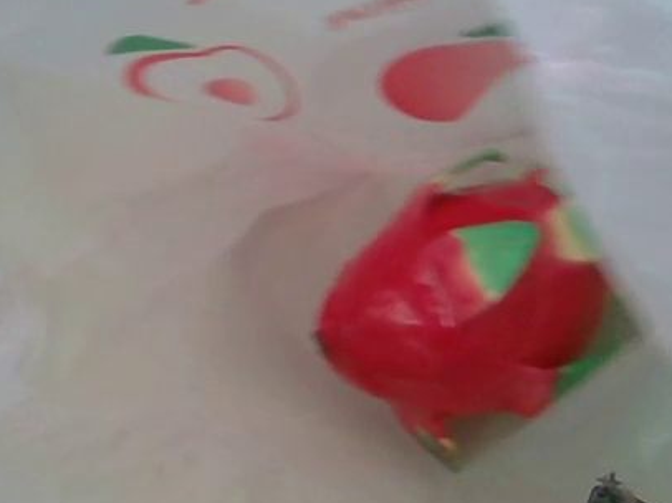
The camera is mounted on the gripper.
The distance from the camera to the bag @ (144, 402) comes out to 33.4cm.
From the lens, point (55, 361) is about 36.2cm away.
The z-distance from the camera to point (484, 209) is 24.6cm.
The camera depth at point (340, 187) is 39.5cm.
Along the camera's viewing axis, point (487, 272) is 23.0cm out.
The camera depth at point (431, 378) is 24.5cm.
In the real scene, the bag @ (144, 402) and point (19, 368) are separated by 9.2cm, point to point.
